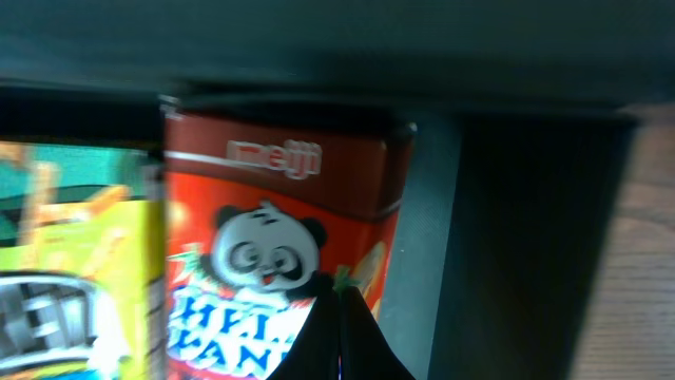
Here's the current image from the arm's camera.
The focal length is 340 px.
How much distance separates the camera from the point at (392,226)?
Its depth is about 0.103 metres.
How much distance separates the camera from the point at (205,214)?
Its depth is about 0.092 metres.
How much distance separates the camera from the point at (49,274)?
Its depth is about 0.109 metres.
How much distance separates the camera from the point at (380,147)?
Its depth is about 0.086 metres.
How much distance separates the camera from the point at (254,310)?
Its depth is about 0.098 metres.
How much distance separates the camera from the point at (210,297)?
Its depth is about 0.099 metres.
